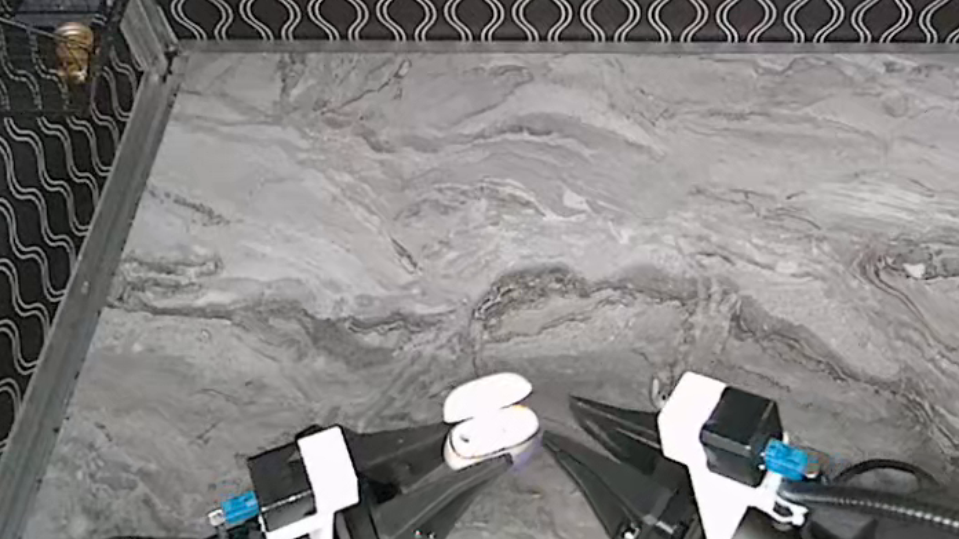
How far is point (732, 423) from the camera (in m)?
0.447
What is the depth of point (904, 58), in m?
1.229
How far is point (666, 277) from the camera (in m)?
1.032
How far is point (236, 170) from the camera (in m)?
1.122
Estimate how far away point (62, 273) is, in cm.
109.1
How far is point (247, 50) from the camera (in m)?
1.248
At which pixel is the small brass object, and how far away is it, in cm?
(72, 42), 82.5 cm
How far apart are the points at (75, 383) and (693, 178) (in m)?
0.641
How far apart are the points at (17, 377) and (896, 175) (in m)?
0.911
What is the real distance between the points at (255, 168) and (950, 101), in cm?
78.4
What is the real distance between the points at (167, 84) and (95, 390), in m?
0.407
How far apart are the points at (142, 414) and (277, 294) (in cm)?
16.0
